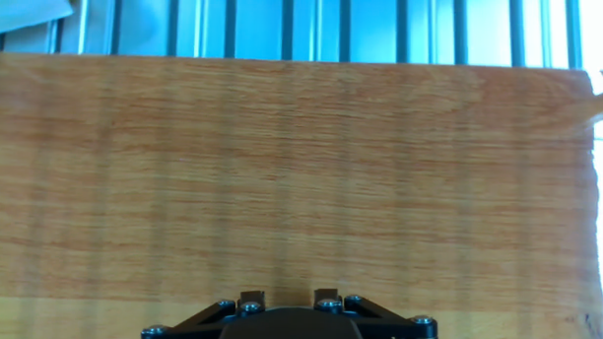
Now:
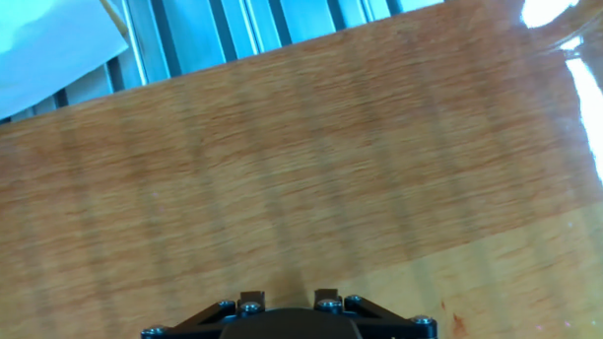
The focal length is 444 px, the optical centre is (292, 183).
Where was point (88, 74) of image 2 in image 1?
[29, 27]
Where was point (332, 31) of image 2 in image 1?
[277, 58]
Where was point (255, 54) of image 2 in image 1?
[195, 57]
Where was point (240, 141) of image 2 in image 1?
[150, 136]
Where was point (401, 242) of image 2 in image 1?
[269, 284]
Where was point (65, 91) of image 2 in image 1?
[5, 36]
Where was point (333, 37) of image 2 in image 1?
[275, 65]
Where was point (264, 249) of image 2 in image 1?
[135, 248]
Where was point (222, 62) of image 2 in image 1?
[160, 54]
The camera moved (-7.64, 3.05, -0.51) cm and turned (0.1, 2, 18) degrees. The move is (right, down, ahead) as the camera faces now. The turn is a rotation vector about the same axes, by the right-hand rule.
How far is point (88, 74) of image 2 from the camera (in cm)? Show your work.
Same point in image 1: (29, 27)
Lens distortion: small
Without the rotation = (29, 27) rotated by (-0.1, -2, -18) degrees = (-28, 118)
Shift in x = -28 − 88 = -116 px
Pixels from centre = -28 − 292 = -320 px
Depth = (focal length × move right − pixels from centre × move ahead) ÷ shift = (444 × (-7.64) − (-320) × (-0.51)) ÷ (-116) = (-3392.16 − 163.2) ÷ (-116) = -3555.36 ÷ (-116) = 30.6 cm
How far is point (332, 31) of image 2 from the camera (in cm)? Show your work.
Same point in image 1: (277, 58)
Lens distortion: small
Without the rotation = (277, 58) rotated by (-0.1, -2, -18) degrees = (224, 72)
Shift in x = 224 − 332 = -108 px
Pixels from centre = 224 − 292 = -68 px
Depth = (focal length × move right − pixels from centre × move ahead) ÷ shift = (444 × (-7.64) − (-68) × (-0.51)) ÷ (-108) = (-3392.16 − 34.68) ÷ (-108) = -3426.84 ÷ (-108) = 31.7 cm
